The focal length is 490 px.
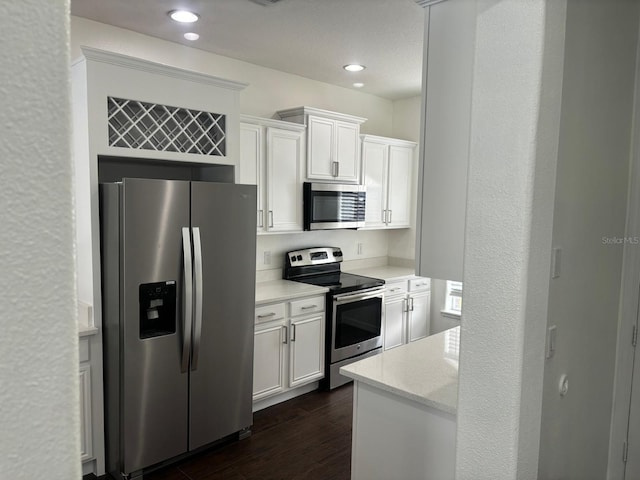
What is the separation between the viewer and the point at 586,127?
5.90ft

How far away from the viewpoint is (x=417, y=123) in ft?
17.3

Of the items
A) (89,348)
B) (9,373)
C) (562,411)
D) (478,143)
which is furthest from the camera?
(89,348)

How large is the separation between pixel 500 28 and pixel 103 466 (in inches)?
116

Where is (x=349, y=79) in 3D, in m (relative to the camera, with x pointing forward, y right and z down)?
(4.48, 0.27, -1.46)

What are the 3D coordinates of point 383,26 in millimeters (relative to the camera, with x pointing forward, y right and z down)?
(3055, 394, -1325)

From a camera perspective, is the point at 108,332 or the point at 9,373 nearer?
the point at 9,373

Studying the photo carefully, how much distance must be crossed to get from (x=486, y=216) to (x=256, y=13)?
204 centimetres

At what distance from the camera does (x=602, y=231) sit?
2.07m

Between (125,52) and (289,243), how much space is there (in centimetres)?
200

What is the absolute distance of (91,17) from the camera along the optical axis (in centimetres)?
303

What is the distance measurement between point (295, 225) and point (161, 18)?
1.82 meters

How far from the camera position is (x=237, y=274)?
10.0 feet

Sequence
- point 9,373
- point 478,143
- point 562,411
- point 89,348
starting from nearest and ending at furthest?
point 9,373
point 478,143
point 562,411
point 89,348

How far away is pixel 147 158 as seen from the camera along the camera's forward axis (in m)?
2.86

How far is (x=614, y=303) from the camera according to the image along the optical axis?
229 cm

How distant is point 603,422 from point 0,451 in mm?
2571

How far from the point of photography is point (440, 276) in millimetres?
1854

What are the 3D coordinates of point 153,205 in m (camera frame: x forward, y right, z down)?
(2.63, -0.89, -0.18)

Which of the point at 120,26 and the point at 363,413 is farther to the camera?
the point at 120,26

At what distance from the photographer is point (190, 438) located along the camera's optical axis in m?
2.93

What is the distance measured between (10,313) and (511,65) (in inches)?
55.0

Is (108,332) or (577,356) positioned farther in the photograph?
(108,332)
